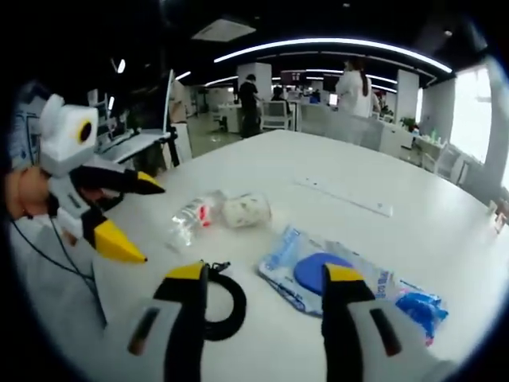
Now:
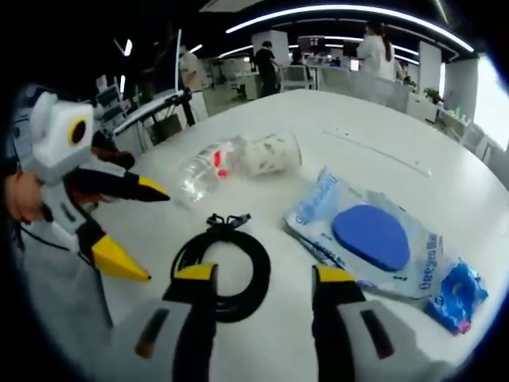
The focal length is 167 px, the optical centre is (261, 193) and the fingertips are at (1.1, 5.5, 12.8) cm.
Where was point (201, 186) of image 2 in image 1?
[189, 235]
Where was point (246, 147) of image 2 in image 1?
[226, 203]
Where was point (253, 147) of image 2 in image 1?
[231, 204]
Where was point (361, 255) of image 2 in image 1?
[316, 292]
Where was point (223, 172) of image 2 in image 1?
[206, 223]
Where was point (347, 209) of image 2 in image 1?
[306, 257]
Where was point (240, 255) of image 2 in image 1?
[223, 293]
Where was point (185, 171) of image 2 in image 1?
[174, 222]
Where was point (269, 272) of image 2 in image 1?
[245, 306]
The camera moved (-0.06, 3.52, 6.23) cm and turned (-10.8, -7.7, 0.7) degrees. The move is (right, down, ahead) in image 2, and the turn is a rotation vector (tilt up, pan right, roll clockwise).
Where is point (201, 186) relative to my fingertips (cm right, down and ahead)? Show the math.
Match in image 1: (189, 235)
Lens distortion: too large to triangulate
Estimated depth ≈ 24.8 cm
Right of the camera ≈ -9.3 cm
Down from the camera ≈ -1.0 cm
Offset = (right, down, depth) - fingertips = (-9.3, -1.0, 24.8) - (1.1, 5.5, 12.8) = (-10.4, -6.5, 12.0) cm
Would closing now pinch that exact spot? no
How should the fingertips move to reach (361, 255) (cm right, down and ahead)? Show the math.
Match in image 1: (316, 292)
Lens distortion: too large to triangulate
Estimated depth ≈ 15.0 cm
Right of the camera ≈ 10.9 cm
Down from the camera ≈ 6.9 cm
Offset = (right, down, depth) - fingertips = (10.9, 6.9, 15.0) - (1.1, 5.5, 12.8) = (9.8, 1.4, 2.2) cm
Would closing now pinch that exact spot? no
